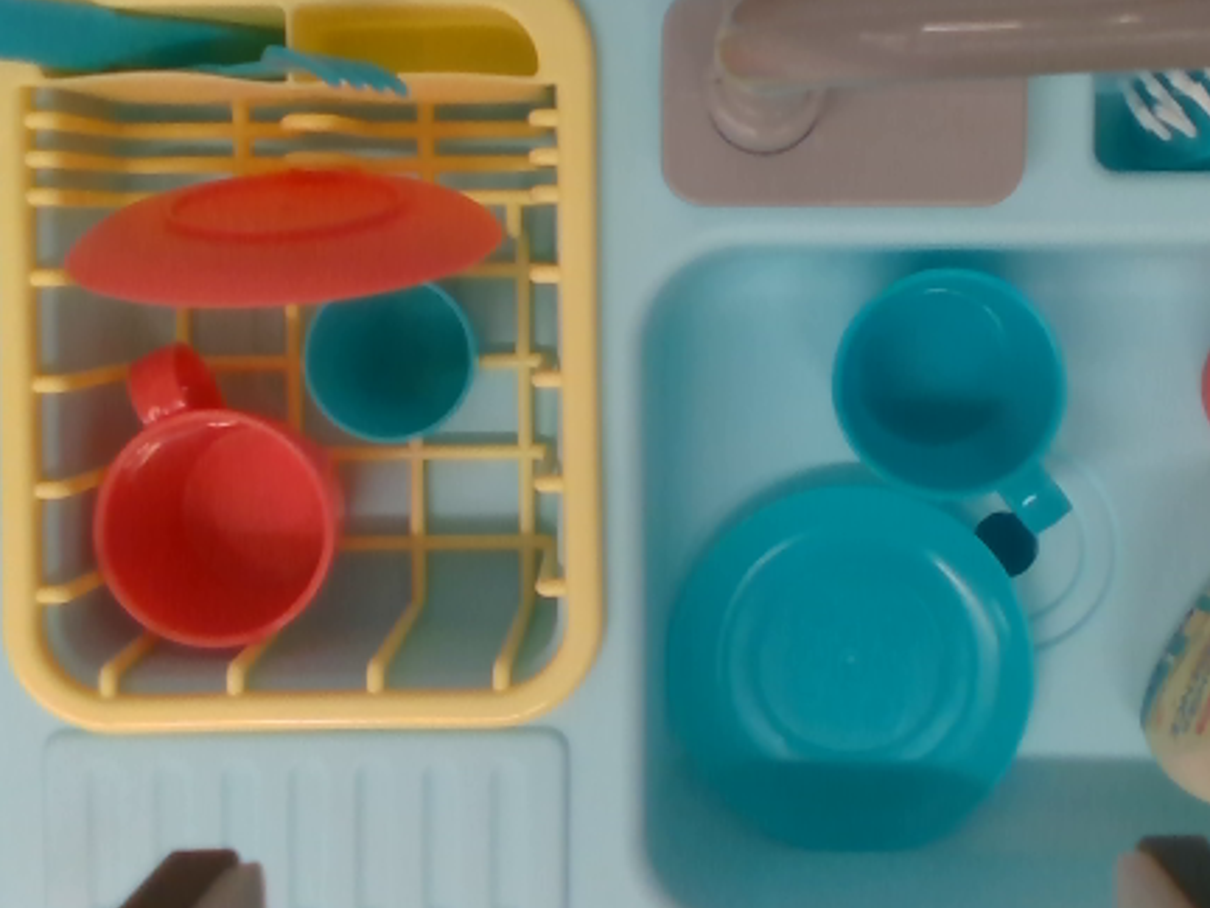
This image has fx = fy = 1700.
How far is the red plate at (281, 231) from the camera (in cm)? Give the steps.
True size ≈ 9.6 cm
Edges: (67, 256), (497, 220)
Size in the image = √((497 - 67)² + (256 - 220)²) = 432 px
Depth = focal length × true size / size in the image = 1700 × 9.6 / 432 = 37.8 cm
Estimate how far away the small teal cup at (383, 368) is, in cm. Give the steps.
True size ≈ 4.1 cm
Edges: (309, 384), (477, 350)
Size in the image = √((477 - 309)² + (384 - 350)²) = 171 px
Depth = focal length × true size / size in the image = 1700 × 4.1 / 171 = 40.8 cm
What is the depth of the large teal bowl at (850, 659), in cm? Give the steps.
True size ≈ 9.7 cm
Edges: (850, 483), (850, 847)
Size in the image = 847 - 483 = 364 px
Depth = focal length × true size / size in the image = 1700 × 9.7 / 364 = 45.3 cm
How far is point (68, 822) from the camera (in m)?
0.406
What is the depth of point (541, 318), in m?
0.455
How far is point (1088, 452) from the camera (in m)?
0.467
